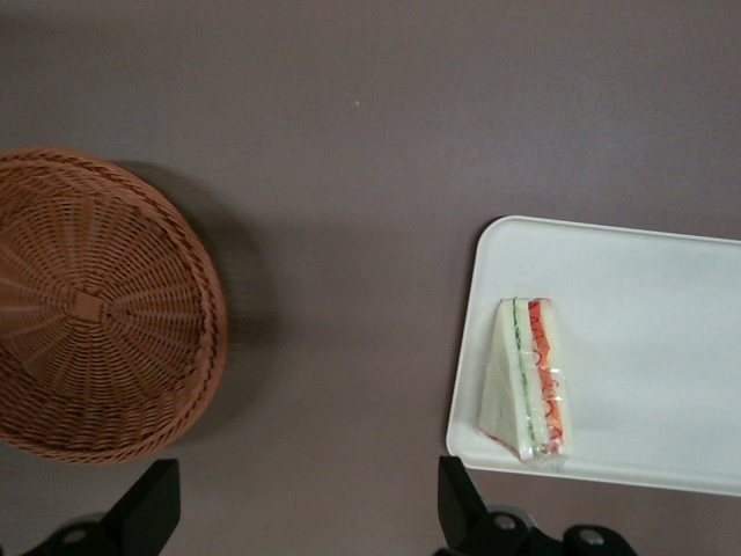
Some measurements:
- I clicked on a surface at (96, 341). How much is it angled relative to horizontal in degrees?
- ~2°
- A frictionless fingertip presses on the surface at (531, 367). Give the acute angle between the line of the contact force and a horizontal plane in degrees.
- ~42°
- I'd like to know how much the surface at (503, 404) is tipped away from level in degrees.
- ~84°
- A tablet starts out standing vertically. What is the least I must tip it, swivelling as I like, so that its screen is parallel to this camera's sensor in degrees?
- ~78°
